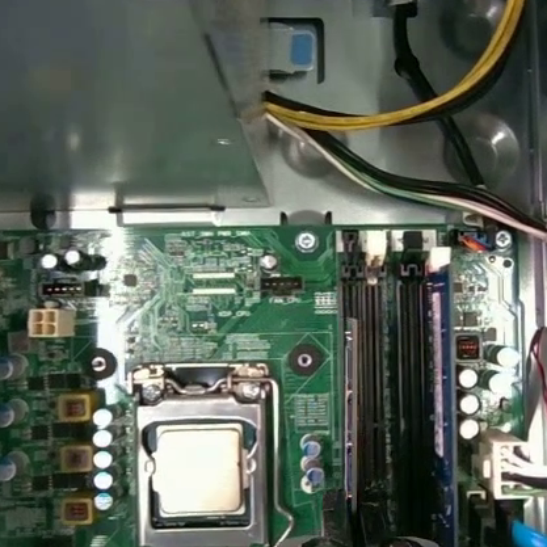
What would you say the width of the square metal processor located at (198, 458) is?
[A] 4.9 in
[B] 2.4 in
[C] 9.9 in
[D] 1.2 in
D
